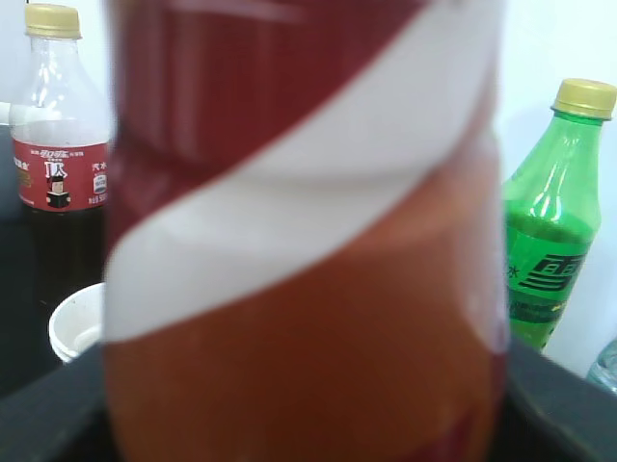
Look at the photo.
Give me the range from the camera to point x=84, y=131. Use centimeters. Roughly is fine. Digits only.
30
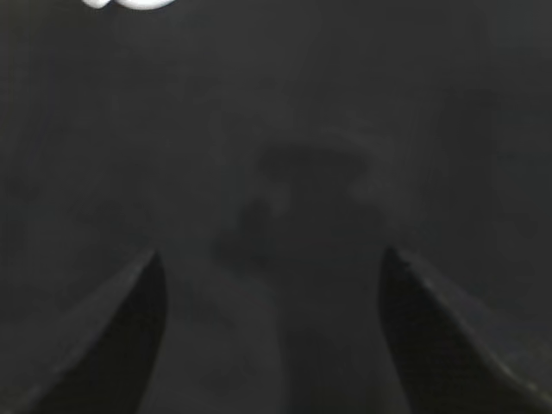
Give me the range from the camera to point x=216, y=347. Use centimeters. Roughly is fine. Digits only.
29
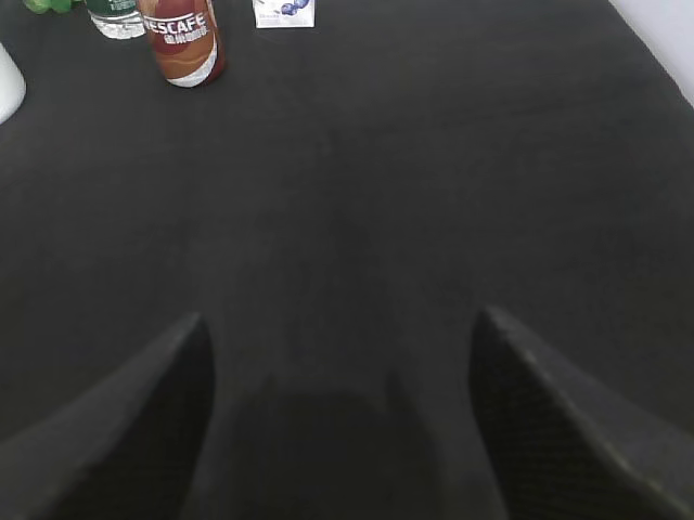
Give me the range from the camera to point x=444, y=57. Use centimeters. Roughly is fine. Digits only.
40
